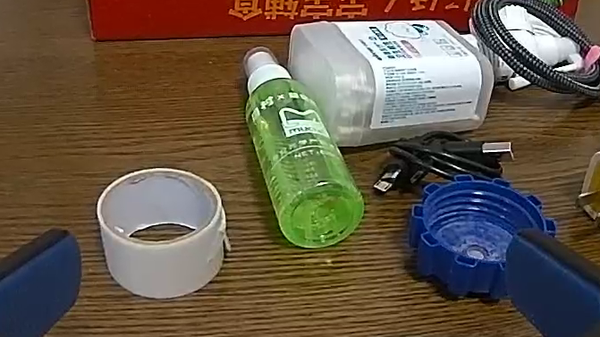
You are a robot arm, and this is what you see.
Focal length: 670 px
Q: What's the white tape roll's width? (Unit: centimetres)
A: 4.2cm.
